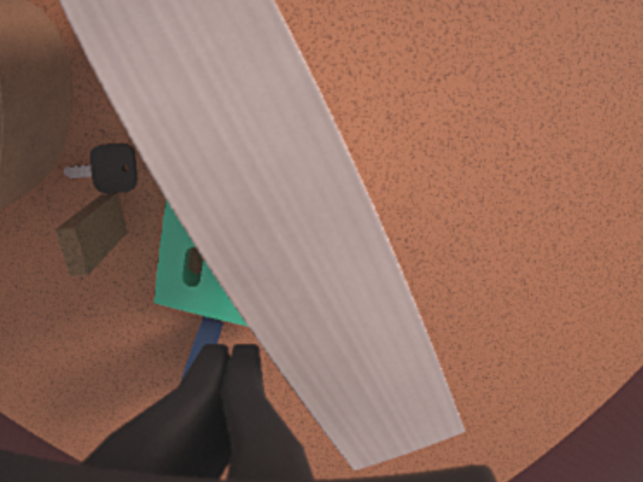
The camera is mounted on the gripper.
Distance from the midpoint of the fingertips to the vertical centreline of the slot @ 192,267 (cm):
5
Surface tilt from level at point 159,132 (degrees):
0
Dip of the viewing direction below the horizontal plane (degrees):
66
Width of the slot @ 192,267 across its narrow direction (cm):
1
